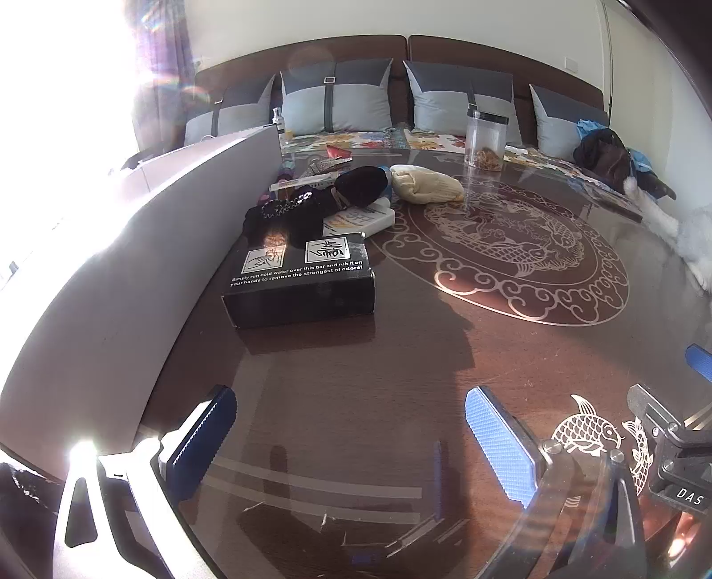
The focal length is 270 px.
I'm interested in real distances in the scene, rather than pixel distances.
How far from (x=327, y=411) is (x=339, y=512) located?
0.057m

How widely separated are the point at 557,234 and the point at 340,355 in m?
0.311

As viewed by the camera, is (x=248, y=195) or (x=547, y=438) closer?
(x=547, y=438)

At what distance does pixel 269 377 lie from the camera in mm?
161

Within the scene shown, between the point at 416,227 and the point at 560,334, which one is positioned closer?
the point at 560,334

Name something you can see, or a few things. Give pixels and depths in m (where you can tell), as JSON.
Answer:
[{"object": "white tube", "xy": [361, 221], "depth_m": 0.256}, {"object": "dark round table", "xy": [401, 365], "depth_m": 0.162}, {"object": "cream knitted pouch", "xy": [427, 185], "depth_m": 0.286}, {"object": "grey container wall", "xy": [134, 250], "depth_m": 0.134}, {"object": "clear jar", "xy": [485, 138]}, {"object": "grey-white cat", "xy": [681, 232]}]

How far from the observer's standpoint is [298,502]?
0.108 meters

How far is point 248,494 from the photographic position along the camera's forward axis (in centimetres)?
11.0

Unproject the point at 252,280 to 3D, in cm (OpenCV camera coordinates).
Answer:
(-6.4, -1.9, 17.4)

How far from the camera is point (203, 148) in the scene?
36.2 centimetres

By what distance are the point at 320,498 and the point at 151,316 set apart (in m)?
0.157

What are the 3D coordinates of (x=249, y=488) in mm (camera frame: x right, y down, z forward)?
(-51, 92, 113)

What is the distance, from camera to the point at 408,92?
1024 millimetres

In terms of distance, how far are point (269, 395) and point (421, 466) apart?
0.308 ft

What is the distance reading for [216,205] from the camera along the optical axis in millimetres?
230

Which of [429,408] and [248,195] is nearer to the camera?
[429,408]

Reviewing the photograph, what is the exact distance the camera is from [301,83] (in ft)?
3.276

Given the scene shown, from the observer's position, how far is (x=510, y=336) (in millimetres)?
168
